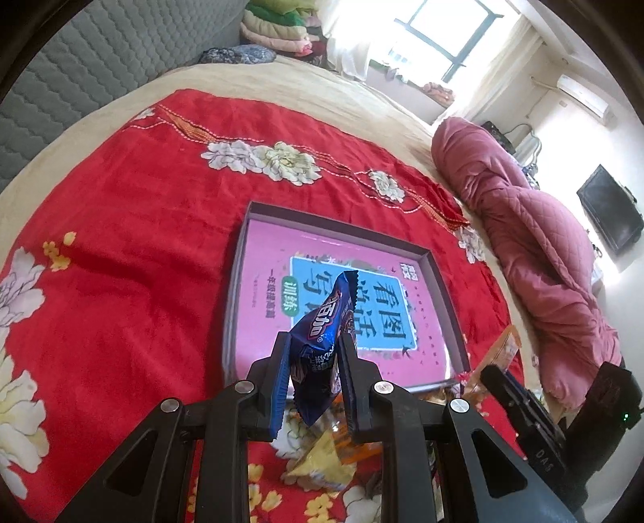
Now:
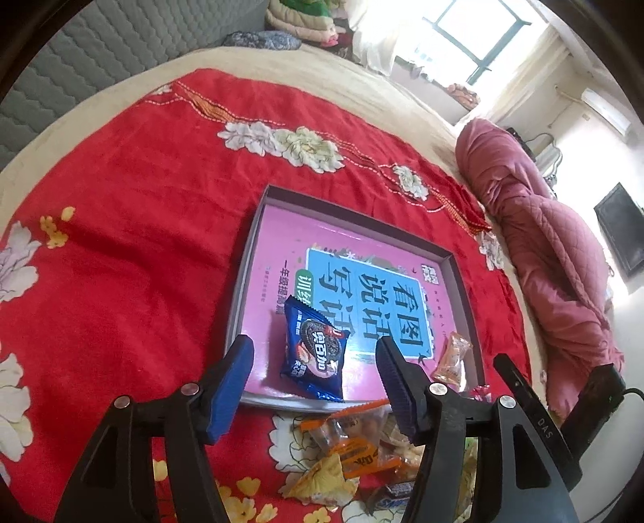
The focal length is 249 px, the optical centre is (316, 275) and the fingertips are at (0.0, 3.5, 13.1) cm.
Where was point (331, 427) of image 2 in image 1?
[323, 416]
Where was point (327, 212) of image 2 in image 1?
[307, 222]
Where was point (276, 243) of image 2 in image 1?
[262, 254]
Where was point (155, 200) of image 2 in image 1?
[150, 222]
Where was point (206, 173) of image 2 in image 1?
[194, 194]
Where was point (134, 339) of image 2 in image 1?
[141, 349]
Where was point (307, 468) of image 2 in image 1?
[303, 455]
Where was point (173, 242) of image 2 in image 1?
[170, 259]
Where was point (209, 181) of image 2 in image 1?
[197, 201]
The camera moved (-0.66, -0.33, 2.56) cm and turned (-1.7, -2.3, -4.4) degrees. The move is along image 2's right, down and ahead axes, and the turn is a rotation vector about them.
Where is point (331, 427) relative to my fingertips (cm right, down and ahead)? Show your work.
In image 1: (323, 416)
Lens distortion: too large to triangulate
Depth by eye ≈ 16.0 cm
Right of the camera ≈ 1.1 cm
Down from the camera ≈ 11.3 cm
From the fingertips = (right, down, depth) - fingertips = (1.1, 11.3, 16.0) - (0.0, 3.5, 13.1) = (1.1, 7.8, 2.9) cm
Between the fingers? no
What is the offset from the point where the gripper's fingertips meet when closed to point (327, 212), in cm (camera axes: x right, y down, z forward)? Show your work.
In image 1: (307, 222)
Lens distortion: small
Corrected for the turn = (307, 222) rotated by (1.7, 2.3, 4.4) degrees = (321, 214)
Parallax in x = 321 - 327 = -6 px, too small to triangulate
Depth by eye ≈ 29.9 cm
Right of the camera ≈ 1.2 cm
Down from the camera ≈ -7.8 cm
From the fingertips = (right, down, depth) - fingertips = (1.2, -7.8, 29.9) - (0.0, 3.5, 13.1) = (1.2, -11.3, 16.8) cm
Between the fingers? no
